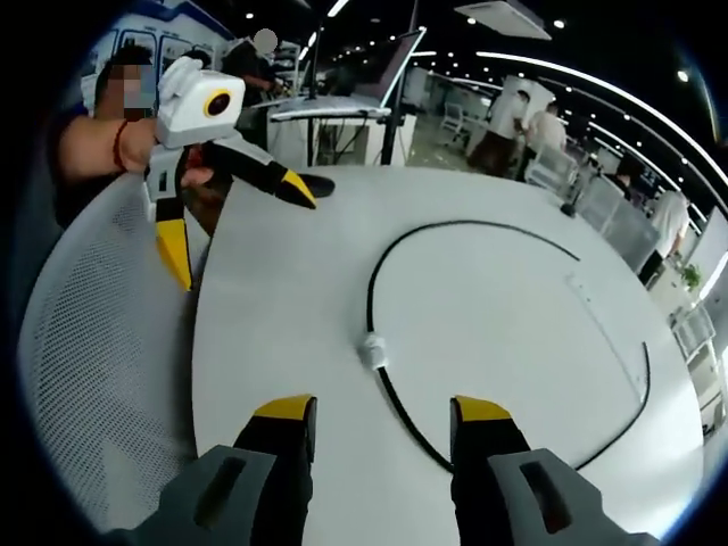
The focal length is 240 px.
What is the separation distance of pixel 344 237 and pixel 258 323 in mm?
170

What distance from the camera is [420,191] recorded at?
481 millimetres

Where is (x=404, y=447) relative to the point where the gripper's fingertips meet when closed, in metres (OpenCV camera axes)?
(0.021, 0.070, 0.035)

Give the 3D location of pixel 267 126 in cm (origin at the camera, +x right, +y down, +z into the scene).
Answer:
(-73.6, -109.2, 130.6)

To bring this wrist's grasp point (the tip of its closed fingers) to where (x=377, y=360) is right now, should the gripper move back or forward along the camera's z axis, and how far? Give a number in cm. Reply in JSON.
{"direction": "forward", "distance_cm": 7.2}

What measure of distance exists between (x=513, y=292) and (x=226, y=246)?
0.41 meters

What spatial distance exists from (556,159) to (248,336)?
118.47 inches

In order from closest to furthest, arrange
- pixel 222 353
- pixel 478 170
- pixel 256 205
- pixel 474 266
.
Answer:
1. pixel 222 353
2. pixel 474 266
3. pixel 256 205
4. pixel 478 170

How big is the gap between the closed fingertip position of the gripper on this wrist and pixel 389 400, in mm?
74

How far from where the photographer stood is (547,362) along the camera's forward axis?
0.750ft

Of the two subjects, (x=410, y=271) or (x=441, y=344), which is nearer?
(x=441, y=344)

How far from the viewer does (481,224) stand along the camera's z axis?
42.4cm

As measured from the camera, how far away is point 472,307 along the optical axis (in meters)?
0.27

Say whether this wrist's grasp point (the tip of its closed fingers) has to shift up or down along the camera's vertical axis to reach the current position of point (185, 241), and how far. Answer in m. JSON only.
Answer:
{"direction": "up", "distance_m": 0.088}

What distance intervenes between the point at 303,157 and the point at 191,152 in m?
1.60

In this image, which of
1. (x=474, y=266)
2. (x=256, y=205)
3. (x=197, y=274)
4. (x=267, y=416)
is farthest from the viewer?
(x=256, y=205)

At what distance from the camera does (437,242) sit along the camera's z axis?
0.35 m

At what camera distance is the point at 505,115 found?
236.8 cm

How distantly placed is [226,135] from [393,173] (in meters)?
0.43

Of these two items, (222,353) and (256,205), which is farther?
(256,205)

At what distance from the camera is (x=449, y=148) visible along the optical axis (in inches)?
152.08

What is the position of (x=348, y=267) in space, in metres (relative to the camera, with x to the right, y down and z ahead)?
(-0.030, -0.019, 0.292)

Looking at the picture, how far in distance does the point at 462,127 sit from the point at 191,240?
15.445 ft

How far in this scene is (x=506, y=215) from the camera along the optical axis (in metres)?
0.48

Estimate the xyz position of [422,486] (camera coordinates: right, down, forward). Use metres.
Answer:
(0.038, 0.159, 0.137)

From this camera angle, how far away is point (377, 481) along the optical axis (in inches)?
5.45
